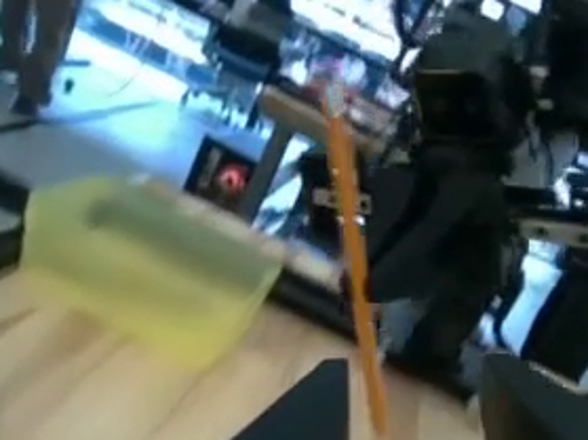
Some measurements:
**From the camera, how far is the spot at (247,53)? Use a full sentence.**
In camera coordinates, the spot at (247,53) has a depth of 3.877 m.

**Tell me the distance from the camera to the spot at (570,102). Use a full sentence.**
Looking through the camera, the spot at (570,102) is about 0.360 m away.

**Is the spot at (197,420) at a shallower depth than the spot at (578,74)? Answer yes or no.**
No.

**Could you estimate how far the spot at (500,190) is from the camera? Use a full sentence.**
From where the picture was taken, the spot at (500,190) is about 0.311 m away.

